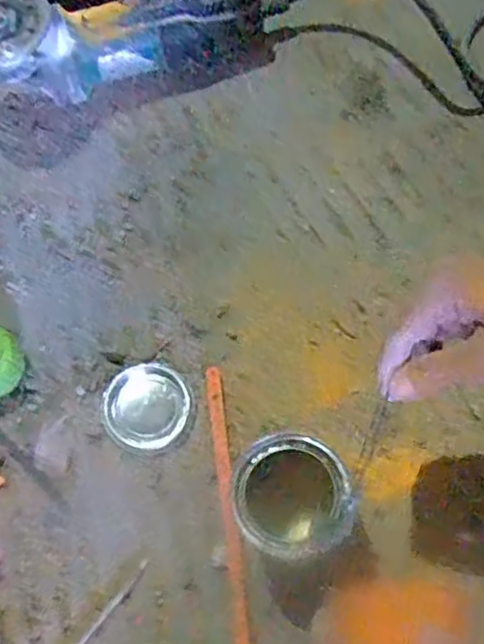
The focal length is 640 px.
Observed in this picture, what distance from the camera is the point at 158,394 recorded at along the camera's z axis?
55.9 cm

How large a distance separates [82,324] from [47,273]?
62 millimetres

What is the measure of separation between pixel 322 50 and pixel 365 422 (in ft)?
1.22

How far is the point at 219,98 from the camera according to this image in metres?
0.67

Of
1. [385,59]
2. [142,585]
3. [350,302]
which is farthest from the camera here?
[385,59]

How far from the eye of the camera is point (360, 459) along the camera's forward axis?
534 millimetres

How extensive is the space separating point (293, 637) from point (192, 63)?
0.54 m

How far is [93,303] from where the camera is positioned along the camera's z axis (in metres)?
0.60

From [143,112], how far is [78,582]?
44.5cm

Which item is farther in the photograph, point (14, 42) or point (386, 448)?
point (14, 42)

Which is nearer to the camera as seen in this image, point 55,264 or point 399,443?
point 399,443

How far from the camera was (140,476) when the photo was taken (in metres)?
0.54

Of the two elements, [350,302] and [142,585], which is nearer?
[142,585]

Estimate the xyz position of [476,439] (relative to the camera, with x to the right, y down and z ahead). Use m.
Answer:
(0.197, 0.099, 0.528)

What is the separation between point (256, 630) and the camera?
1.634 feet

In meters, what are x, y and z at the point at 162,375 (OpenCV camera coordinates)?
(-0.070, 0.048, 0.567)

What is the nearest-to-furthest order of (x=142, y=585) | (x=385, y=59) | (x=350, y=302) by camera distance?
1. (x=142, y=585)
2. (x=350, y=302)
3. (x=385, y=59)

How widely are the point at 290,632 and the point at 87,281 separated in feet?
1.17

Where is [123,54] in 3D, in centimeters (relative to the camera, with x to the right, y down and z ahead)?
(-11.3, -25.4, 64.3)

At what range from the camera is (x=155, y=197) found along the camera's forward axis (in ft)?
2.13

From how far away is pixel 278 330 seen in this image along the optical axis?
586 mm

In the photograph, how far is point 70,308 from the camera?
60.0 centimetres

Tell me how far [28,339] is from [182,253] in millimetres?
163
